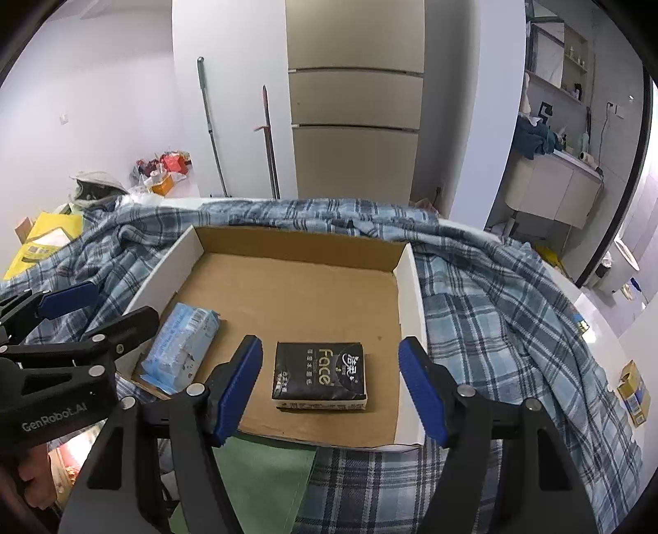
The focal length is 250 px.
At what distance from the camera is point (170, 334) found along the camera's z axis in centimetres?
17.2

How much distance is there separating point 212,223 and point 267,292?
14.5 centimetres

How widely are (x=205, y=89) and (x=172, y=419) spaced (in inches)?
71.09

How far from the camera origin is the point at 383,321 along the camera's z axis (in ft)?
0.719

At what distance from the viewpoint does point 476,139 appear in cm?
86.8

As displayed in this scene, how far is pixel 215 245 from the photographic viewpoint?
10.74 inches

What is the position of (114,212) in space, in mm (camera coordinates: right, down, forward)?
(-332, -96, 279)

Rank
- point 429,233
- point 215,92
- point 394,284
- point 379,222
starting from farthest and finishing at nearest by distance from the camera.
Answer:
1. point 215,92
2. point 379,222
3. point 429,233
4. point 394,284

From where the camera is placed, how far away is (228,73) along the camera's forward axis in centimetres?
108.3

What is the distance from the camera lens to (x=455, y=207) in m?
1.139

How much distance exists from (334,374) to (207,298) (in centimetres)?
15.3

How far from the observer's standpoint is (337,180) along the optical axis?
3.503 ft

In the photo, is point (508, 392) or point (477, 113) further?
point (477, 113)

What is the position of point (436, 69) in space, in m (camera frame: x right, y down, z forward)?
(0.597, -1.127, 0.947)

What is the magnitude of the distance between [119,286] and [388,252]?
0.314 m

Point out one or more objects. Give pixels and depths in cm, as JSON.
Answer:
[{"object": "shared cardboard box", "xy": [407, 296], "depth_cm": 21.1}]

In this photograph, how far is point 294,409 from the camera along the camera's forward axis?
0.533ft

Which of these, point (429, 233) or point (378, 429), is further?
point (429, 233)
